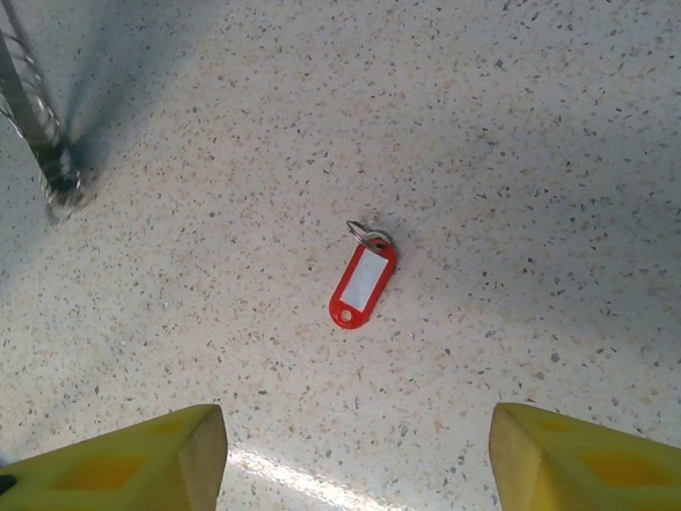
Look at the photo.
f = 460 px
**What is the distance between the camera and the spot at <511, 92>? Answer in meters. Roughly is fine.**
0.22 m.

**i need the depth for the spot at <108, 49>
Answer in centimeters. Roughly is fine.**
34 cm.

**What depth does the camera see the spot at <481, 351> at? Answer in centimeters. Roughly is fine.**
21 cm.

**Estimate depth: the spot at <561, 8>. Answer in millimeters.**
217 mm.

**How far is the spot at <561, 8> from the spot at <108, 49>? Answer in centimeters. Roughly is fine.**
31 cm.

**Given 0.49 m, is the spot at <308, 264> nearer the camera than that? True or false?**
True.

